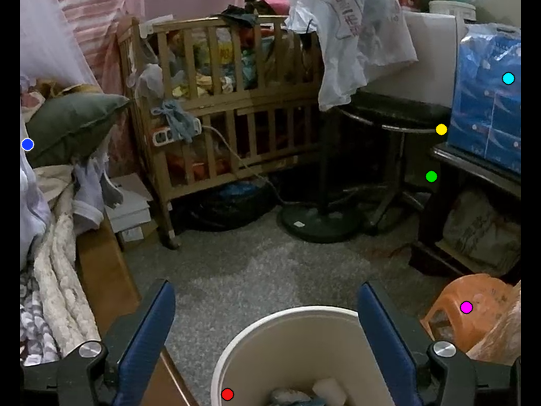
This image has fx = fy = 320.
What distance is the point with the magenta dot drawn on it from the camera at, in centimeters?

Approx. 62.2 centimeters

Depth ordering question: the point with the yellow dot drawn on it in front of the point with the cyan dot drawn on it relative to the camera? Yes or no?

No

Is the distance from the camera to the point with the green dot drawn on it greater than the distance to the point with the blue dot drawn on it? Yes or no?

Yes

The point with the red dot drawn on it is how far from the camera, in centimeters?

Approx. 35.9 centimeters

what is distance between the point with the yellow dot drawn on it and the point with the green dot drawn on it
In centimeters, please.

Approx. 43.8 centimeters

